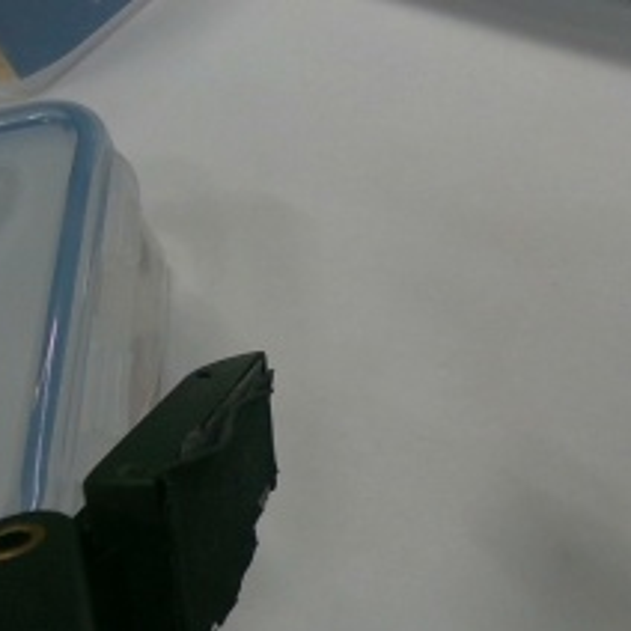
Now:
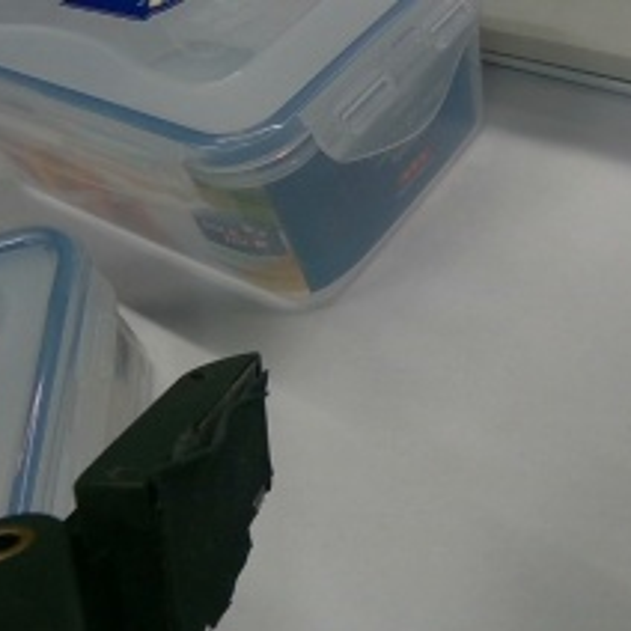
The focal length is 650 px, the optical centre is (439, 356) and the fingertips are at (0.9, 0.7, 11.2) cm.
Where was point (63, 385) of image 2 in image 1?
[88, 270]
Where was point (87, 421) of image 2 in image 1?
[114, 305]
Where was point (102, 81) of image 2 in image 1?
out of view
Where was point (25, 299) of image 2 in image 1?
[42, 179]
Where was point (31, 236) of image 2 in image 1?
[46, 114]
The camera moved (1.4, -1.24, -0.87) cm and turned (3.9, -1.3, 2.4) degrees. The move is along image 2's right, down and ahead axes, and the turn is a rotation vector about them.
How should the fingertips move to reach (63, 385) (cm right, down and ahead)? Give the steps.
Same point in image 1: (88, 270)
Lens distortion: small
Without the rotation = (88, 270) rotated by (-3.9, 1.3, -2.4) degrees = (106, 330)
Shift in y = 330 − 385 = -55 px
Pixels from centre = 330 − 356 = -26 px
Depth = (focal length × move down − pixels from centre × move ahead) / shift = (650 × (-1.24) − (-26) × (-0.87)) / (-55) = (-806 − 22.62) / (-55) = -828.62 / (-55) = 15.1 cm
Right of the camera = (x − centre x) × depth / focal length = (63 − 439) × 15.1 / 650 = -8.7 cm
Down from the camera = (y − centre y) × depth / focal length = (385 − 356) × 15.1 / 650 = 0.7 cm
Offset = (right, down, depth) − fingertips = (-8.7, 0.7, 15.1) − (0.9, 0.7, 11.2) = (-9.6, 0.0, 3.9) cm
Would closing now pinch that exact spot? no
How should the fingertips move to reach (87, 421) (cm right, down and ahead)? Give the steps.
Same point in image 1: (114, 305)
Lens distortion: small
Without the rotation = (114, 305) rotated by (-3.9, 1.3, -2.4) degrees = (132, 363)
Shift in y = 363 − 421 = -58 px
Pixels from centre = 363 − 356 = 7 px
Depth = (focal length × move down − pixels from centre × move ahead) / shift = (650 × (-1.24) − 7 × (-0.87)) / (-58) = (-806 − (-6.09)) / (-58) = -799.91 / (-58) = 13.8 cm
Right of the camera = (x − centre x) × depth / focal length = (87 − 439) × 13.8 / 650 = -7.5 cm
Down from the camera = (y − centre y) × depth / focal length = (421 − 356) × 13.8 / 650 = 1.4 cm
Offset = (right, down, depth) − fingertips = (-7.5, 1.4, 13.8) − (0.9, 0.7, 11.2) = (-8.4, 0.7, 2.6) cm
Would closing now pinch that exact spot? no
